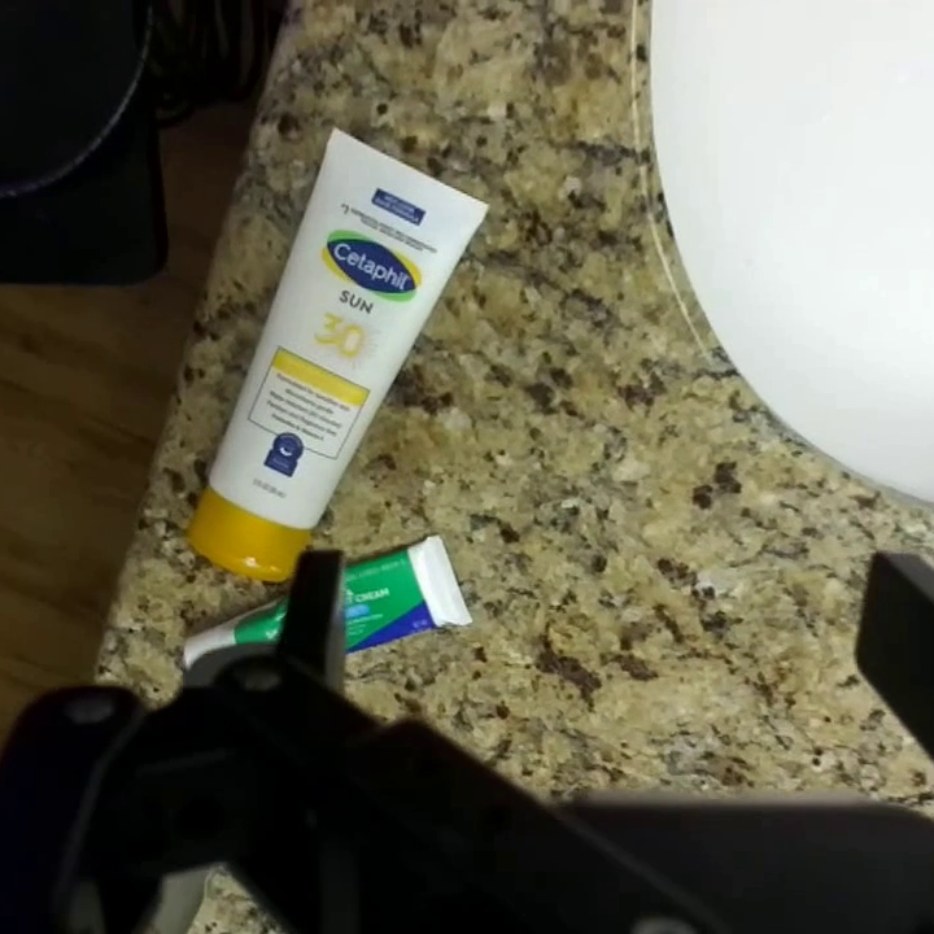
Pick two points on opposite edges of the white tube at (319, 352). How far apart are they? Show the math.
Physical span ≈ 16.5 cm
Edge pixels: (213, 565), (412, 167)
Span in pixels = sqrt((412 - 213)^2 + (565 - 167)^2) = 445 px
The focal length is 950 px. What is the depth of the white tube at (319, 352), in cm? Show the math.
Depth = focal length * physical span / span in pixels = 950 * 16.5 / 445 = 35.2 cm
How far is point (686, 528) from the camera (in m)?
0.366
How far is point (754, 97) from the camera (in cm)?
31.8
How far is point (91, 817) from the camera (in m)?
0.090
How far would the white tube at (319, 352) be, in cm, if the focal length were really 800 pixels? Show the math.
Depth = focal length * physical span / span in pixels = 800 * 16.5 / 445 = 29.7 cm
